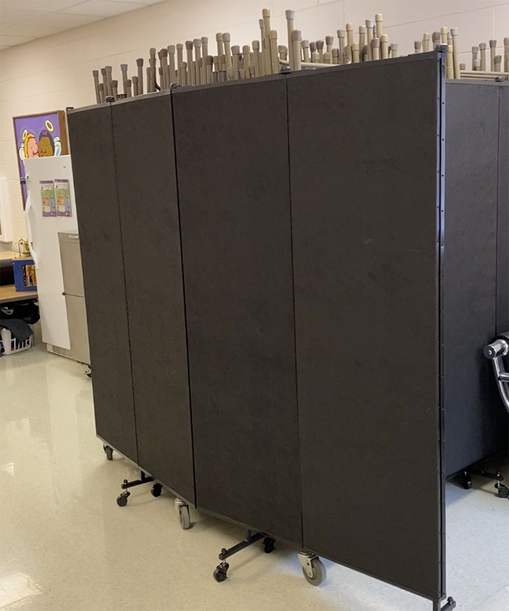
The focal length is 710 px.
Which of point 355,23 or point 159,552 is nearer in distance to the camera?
point 159,552

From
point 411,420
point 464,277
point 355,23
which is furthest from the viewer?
point 355,23

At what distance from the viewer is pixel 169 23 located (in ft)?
19.7

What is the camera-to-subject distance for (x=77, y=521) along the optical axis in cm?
340

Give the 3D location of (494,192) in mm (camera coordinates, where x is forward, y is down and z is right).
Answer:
(3338, -532, 1131)

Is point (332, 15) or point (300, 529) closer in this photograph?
point (300, 529)

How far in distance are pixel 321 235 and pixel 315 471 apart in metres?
0.88

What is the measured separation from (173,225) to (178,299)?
0.32m

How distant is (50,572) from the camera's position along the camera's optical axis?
2969mm

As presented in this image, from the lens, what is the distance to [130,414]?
3605 mm

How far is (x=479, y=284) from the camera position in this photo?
3357mm

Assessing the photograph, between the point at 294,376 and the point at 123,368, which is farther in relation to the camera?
the point at 123,368

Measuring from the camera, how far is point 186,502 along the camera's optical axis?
3215 millimetres

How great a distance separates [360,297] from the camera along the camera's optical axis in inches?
94.0

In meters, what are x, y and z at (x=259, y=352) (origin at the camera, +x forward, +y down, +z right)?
(2.75, 0.18, 0.02)

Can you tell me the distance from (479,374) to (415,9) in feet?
7.38

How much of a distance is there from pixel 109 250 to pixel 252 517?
1.49m

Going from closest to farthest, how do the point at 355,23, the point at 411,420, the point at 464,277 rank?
1. the point at 411,420
2. the point at 464,277
3. the point at 355,23

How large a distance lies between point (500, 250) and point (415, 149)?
1490 millimetres

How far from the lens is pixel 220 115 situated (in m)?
2.66

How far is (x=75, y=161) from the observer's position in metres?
3.72

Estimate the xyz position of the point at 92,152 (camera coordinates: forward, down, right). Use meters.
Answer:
(3.51, -0.76, -0.80)

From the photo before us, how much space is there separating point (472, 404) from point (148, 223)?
1.76 metres
